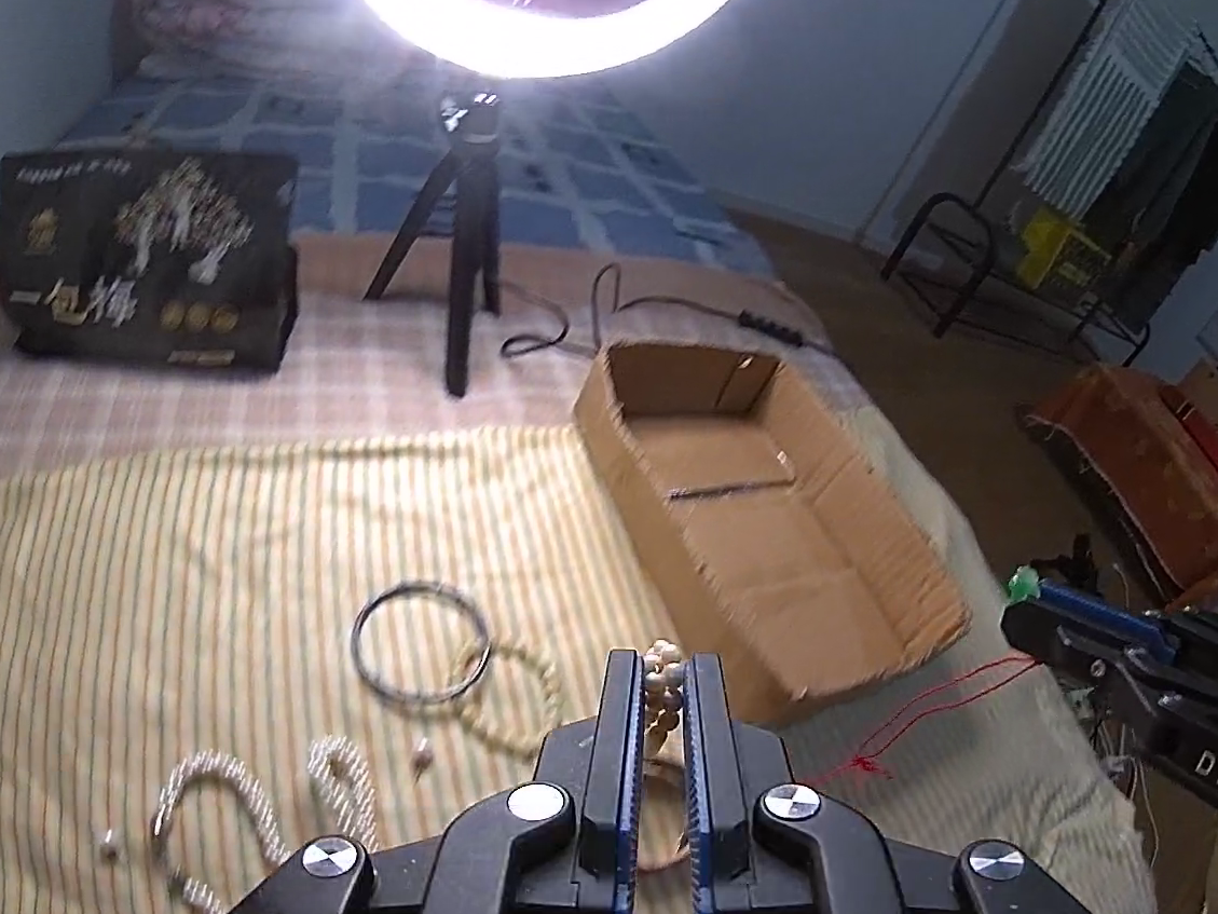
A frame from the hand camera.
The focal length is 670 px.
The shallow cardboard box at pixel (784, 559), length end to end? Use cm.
26.8 cm
